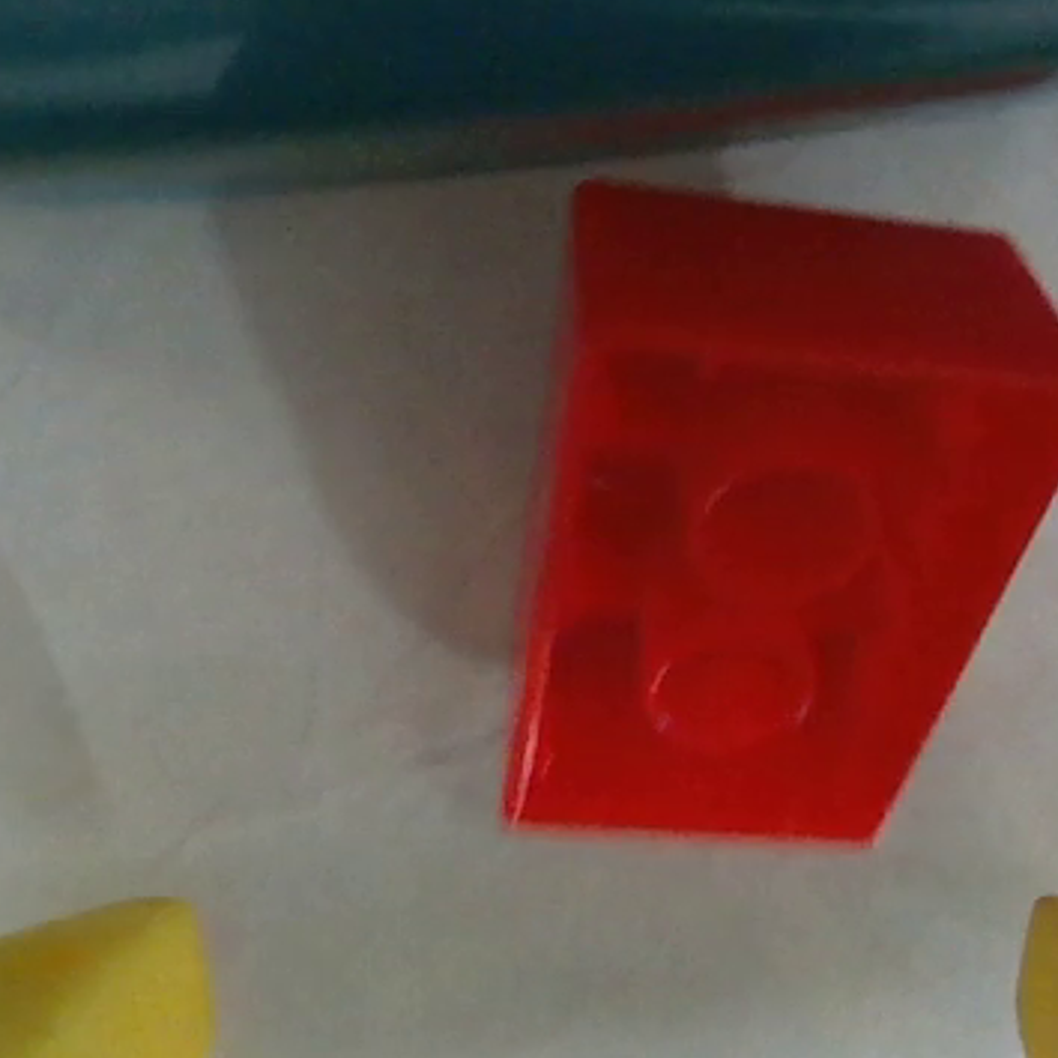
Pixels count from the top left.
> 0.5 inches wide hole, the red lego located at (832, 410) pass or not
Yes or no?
No.
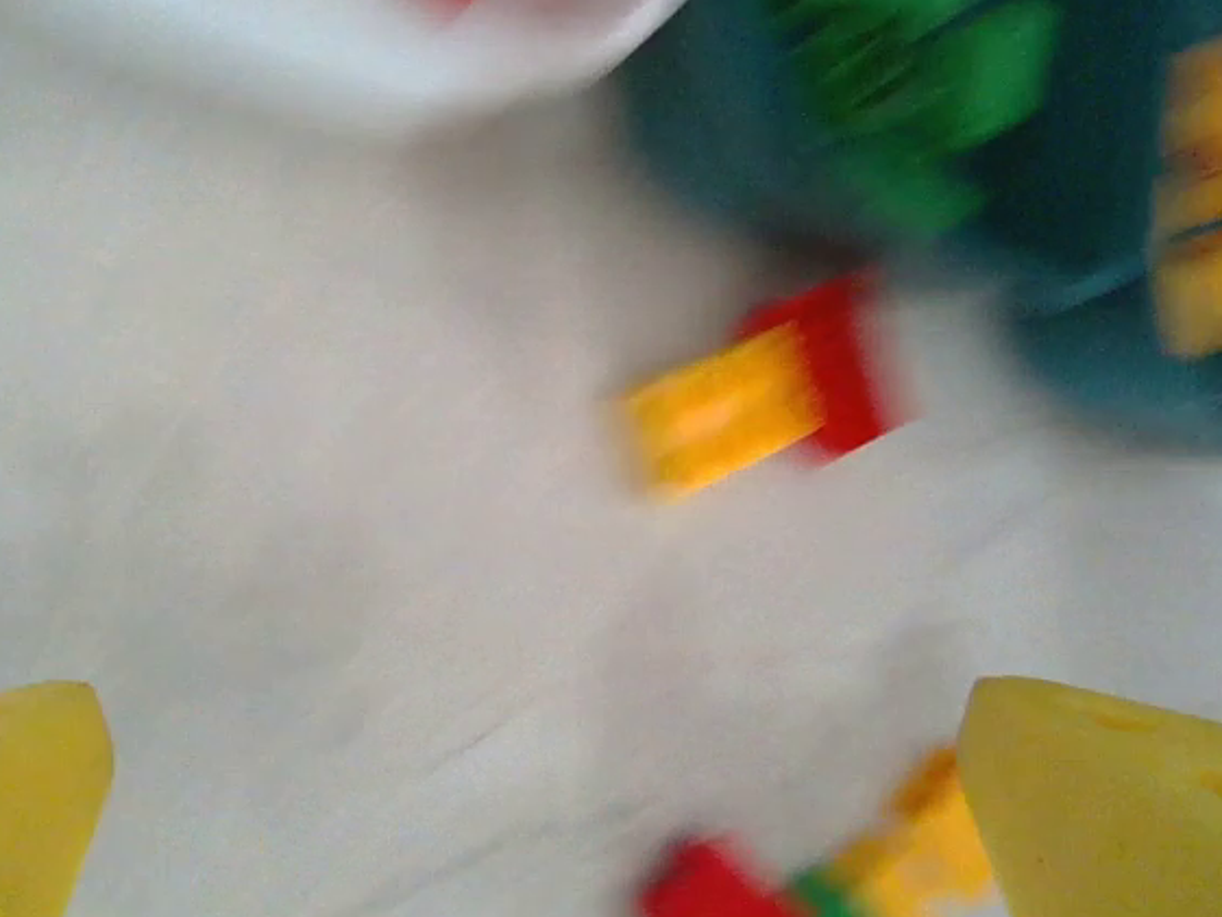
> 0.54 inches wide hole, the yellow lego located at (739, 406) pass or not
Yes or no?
No.
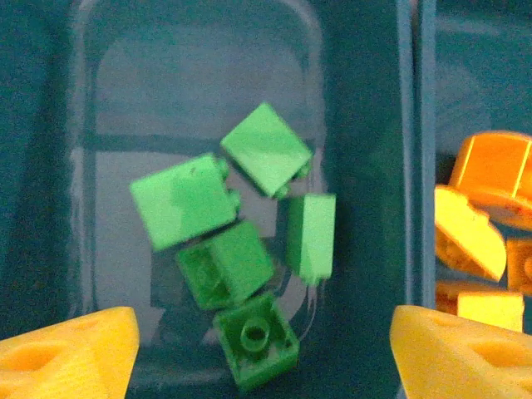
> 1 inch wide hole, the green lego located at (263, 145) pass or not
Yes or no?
No.
